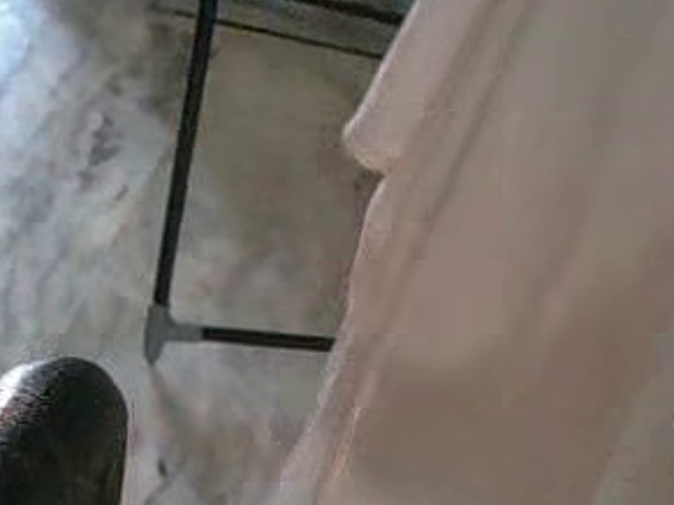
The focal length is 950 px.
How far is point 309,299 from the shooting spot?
1145 mm

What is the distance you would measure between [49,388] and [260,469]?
0.878 meters

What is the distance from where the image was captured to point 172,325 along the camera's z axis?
971mm

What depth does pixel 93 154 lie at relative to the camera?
1190 mm

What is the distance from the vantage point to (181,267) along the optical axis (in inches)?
43.52

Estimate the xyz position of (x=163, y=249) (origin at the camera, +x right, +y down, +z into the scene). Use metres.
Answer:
(-0.171, -0.001, 0.945)

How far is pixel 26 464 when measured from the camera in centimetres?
7.5

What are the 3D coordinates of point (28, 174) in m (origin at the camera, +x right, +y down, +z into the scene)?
(-0.357, -0.087, 1.121)

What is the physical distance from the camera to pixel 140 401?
94.7cm

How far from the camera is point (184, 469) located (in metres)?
0.909

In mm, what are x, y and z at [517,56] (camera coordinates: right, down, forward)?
(69, -74, 372)

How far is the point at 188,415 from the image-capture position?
0.953m

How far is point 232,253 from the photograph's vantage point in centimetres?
115.3
